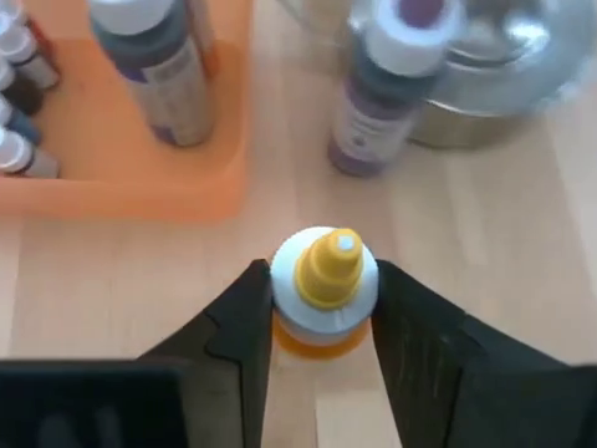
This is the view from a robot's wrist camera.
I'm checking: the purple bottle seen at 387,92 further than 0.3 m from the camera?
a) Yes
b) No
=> b
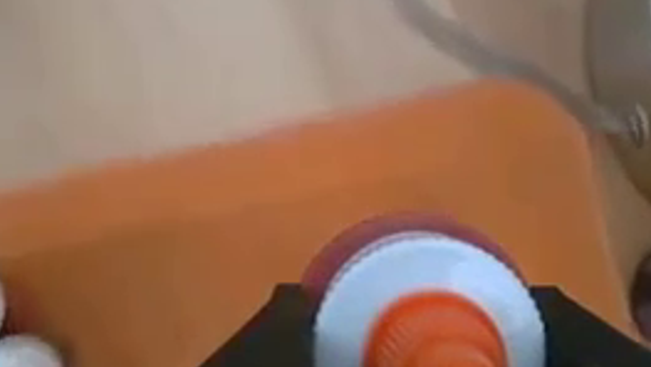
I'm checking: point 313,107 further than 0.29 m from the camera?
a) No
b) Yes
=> a
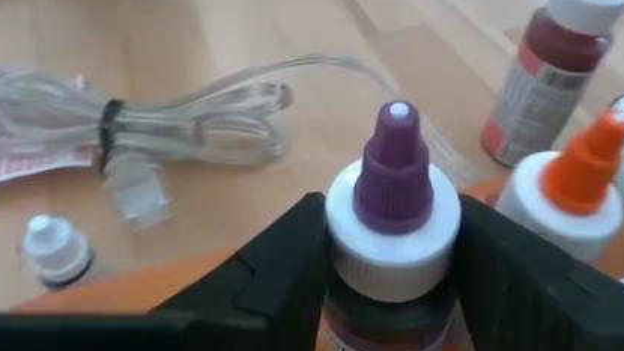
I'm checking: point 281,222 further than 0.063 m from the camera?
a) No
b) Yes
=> b
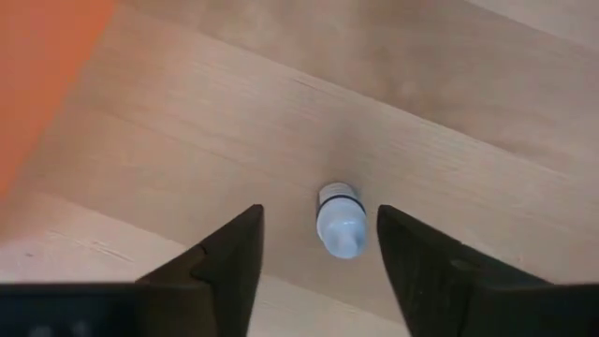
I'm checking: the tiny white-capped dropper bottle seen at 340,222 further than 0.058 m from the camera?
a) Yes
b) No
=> a
